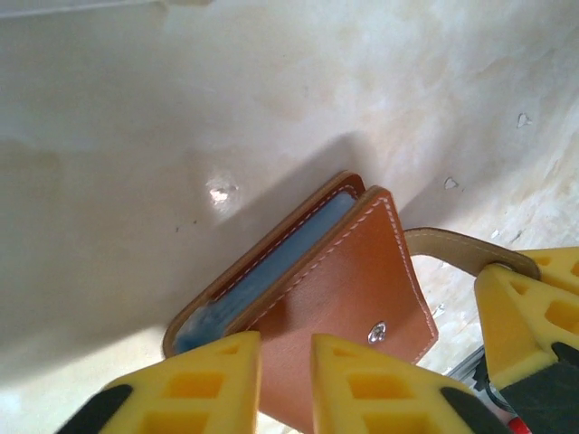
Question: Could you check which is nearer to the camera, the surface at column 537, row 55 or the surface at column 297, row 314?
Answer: That would be the surface at column 297, row 314.

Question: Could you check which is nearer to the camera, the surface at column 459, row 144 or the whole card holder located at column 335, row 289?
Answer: That would be the whole card holder located at column 335, row 289.

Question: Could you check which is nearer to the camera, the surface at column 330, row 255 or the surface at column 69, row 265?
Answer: That would be the surface at column 69, row 265.

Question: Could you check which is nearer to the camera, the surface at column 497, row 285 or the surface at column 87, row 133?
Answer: That would be the surface at column 87, row 133.

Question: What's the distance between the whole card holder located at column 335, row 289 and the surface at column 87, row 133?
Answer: Just about 7.5 centimeters.

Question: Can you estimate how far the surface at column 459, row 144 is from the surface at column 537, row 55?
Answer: About 5.2 centimeters apart.

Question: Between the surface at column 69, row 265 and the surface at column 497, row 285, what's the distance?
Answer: Straight line: 12.9 centimeters.

